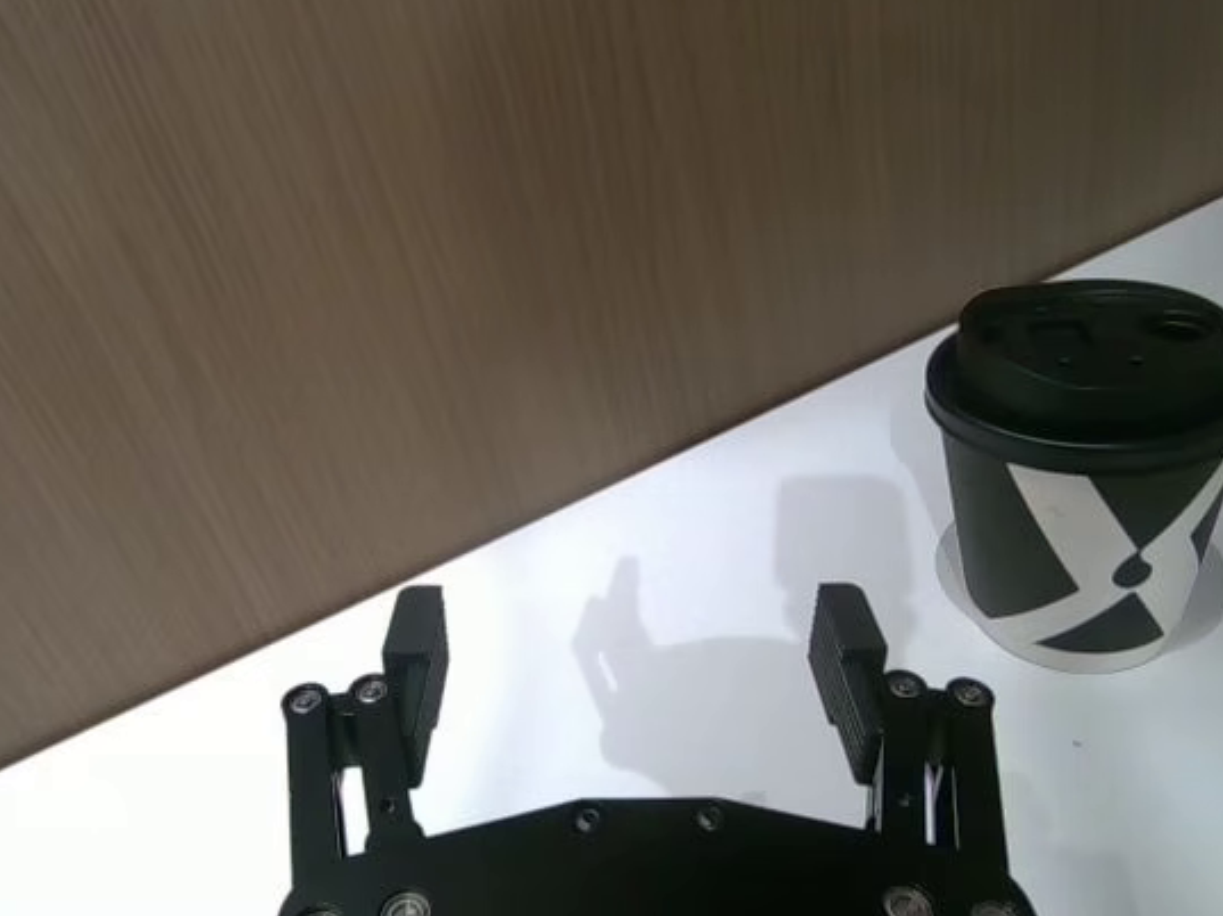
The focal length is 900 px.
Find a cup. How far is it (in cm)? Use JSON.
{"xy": [1098, 472], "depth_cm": 22.6}
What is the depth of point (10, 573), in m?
0.326
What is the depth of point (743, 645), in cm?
30.2
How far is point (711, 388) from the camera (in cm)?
44.3
